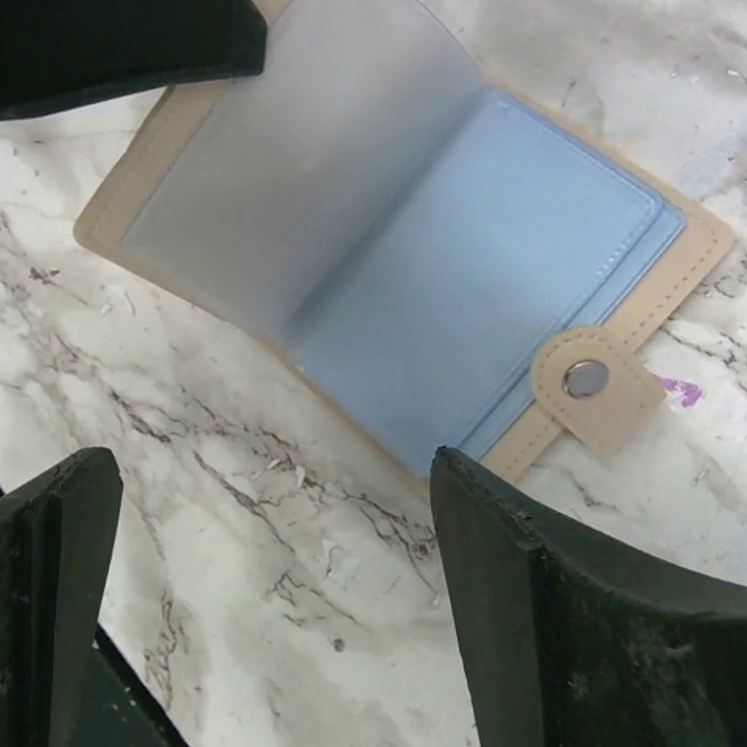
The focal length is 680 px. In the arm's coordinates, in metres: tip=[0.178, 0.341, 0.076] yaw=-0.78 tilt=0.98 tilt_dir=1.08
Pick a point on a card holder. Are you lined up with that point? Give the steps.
Card holder: at (347, 195)
Spot straight below the gripper: (361, 447)
Error right in the picture ~ 0.004 m
Error up in the picture ~ 0.071 m
Picture right, in the arm's axes = (cos(yaw), sin(yaw)) = (cos(-0.78), sin(-0.78)) = (0.711, -0.703)
Picture up, in the arm's axes = (-sin(yaw), cos(yaw)) = (0.703, 0.711)
Move = error right * picture right + error up * picture up = 0.004 * (0.711, -0.703) + 0.071 * (0.703, 0.711) = (0.053, 0.048) m
Goal = tip + move = (0.178, 0.341) + (0.053, 0.048) = (0.231, 0.389) m
Distance to move = sqrt(0.053**2 + 0.048**2) = 0.072 m
Lined up (within 0.02 m)? 0.072 >= 0.02, so no
